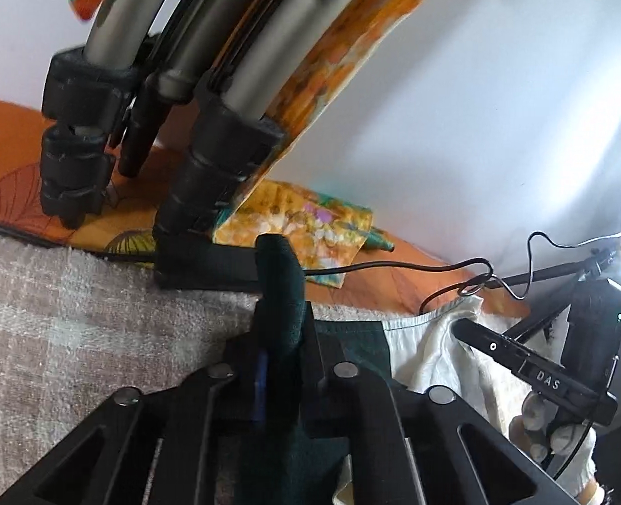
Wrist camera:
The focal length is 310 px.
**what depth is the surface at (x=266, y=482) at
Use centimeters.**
Roughly 9.0 cm

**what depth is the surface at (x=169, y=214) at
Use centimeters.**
Roughly 10.6 cm

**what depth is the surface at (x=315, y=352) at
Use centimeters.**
Roughly 9.1 cm

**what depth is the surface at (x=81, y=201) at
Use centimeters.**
Roughly 8.4 cm

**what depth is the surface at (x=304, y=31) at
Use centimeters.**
Roughly 6.1 cm

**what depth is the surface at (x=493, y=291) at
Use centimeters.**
Roughly 39.5 cm

